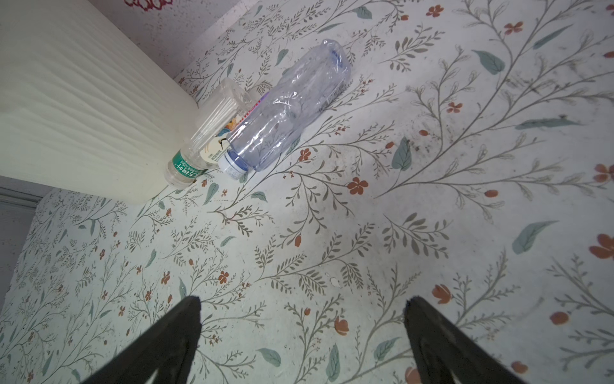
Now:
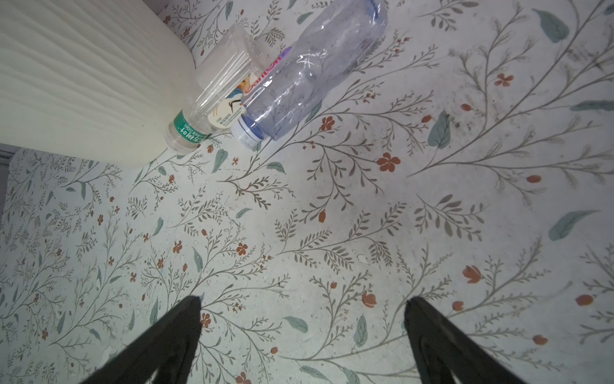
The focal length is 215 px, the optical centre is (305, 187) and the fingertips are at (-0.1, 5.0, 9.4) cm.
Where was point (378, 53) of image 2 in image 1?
[347, 94]
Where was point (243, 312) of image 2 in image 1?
[219, 345]
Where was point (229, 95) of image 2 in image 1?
[218, 134]
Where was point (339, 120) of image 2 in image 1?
[314, 151]
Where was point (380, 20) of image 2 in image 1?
[343, 67]
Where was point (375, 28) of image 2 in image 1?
[341, 73]
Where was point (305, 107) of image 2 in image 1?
[286, 142]
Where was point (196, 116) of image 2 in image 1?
[195, 154]
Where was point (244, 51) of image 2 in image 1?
[230, 97]
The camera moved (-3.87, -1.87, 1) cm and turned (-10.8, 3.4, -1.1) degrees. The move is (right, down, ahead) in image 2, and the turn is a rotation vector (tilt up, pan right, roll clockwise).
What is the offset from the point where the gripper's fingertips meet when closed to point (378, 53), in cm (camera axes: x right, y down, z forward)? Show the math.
Match in image 1: (347, 94)
Lens distortion: small
With the camera's turn undone = (347, 94) rotated by (10.8, -3.4, 1.1) degrees = (340, 43)
Parallax in x = 340 - 378 = -38 px
Pixels from centre = 340 - 305 = 35 px
Depth = (focal length * move right - pixels from centre * move ahead) / parallax = (215 * (-3.87) - 35 * 1) / (-38) = (-832.05 - 35) / (-38) = -867.05 / (-38) = 22.8 cm
Right of the camera ≈ 7.8 cm
Down from the camera ≈ -13.3 cm
From the fingertips = (right, down, depth) - fingertips = (7.8, -13.3, 22.8) - (-0.1, 5.0, 9.4) = (7.9, -18.3, 13.4) cm
Between the fingers? no
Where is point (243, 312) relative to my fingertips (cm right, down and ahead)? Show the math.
Match in image 1: (219, 345)
Lens distortion: small
With the camera's turn undone = (219, 345) rotated by (10.8, -3.4, 1.1) degrees = (212, 291)
Parallax in x = 212 - 243 = -31 px
Pixels from centre = 212 - 305 = -93 px
Depth = (focal length * move right - pixels from centre * move ahead) / parallax = (215 * (-3.87) - (-93) * 1) / (-31) = (-832.05 - (-93)) / (-31) = -739.05 / (-31) = 23.8 cm
Right of the camera ≈ -6.9 cm
Down from the camera ≈ 13.1 cm
From the fingertips = (right, down, depth) - fingertips = (-6.9, 13.1, 23.8) - (-0.1, 5.0, 9.4) = (-6.8, 8.1, 14.4) cm
Between the fingers? no
